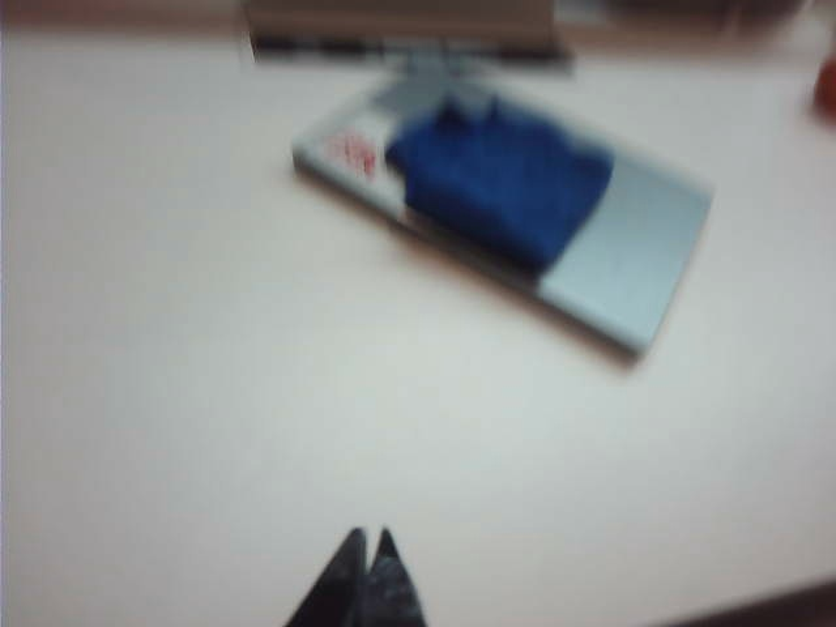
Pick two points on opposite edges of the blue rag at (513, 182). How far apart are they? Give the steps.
Actual size: about 16.9 cm
Edge pixels: (406, 125), (584, 220)
Size in pixels = sqrt((584 - 406)^2 + (220 - 125)^2) = 202 px
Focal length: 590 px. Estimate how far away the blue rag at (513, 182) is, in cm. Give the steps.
Depth = focal length * actual size / size in pixels = 590 * 16.9 / 202 = 49.4 cm
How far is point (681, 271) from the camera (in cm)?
48.3
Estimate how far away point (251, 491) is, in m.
0.328
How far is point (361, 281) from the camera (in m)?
0.442
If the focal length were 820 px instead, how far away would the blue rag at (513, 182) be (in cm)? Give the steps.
Depth = focal length * actual size / size in pixels = 820 * 16.9 / 202 = 68.6 cm
